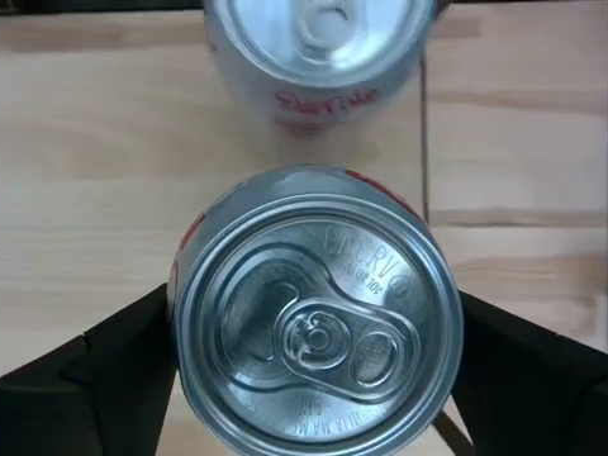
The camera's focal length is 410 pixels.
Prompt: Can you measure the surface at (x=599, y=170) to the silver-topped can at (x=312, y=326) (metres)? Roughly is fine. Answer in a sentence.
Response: In the real scene, the surface at (x=599, y=170) and the silver-topped can at (x=312, y=326) are separated by 0.25 metres, point to point.

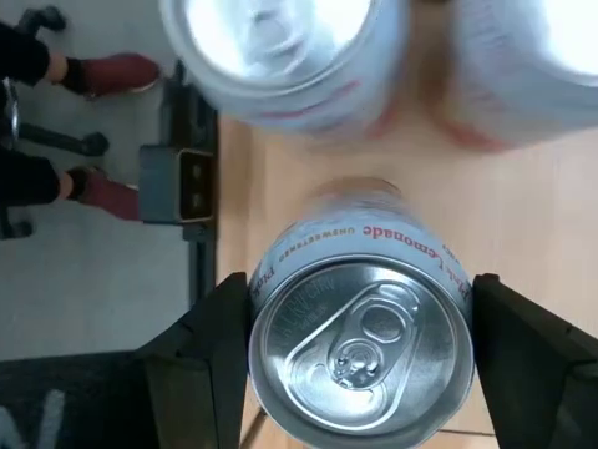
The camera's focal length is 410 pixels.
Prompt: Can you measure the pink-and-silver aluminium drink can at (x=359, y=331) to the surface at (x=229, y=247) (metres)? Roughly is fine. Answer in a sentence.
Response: In the real scene, the pink-and-silver aluminium drink can at (x=359, y=331) and the surface at (x=229, y=247) are separated by 0.20 metres, point to point.

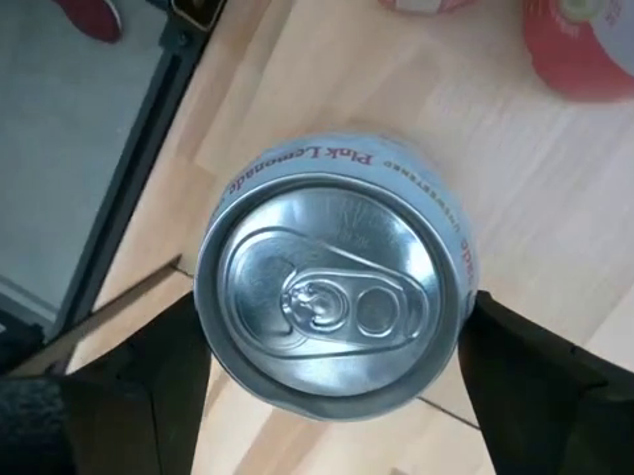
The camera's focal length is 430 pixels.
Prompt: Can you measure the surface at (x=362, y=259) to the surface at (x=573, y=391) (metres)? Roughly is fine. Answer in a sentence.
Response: In the real scene, the surface at (x=362, y=259) and the surface at (x=573, y=391) are separated by 0.04 metres, point to point.

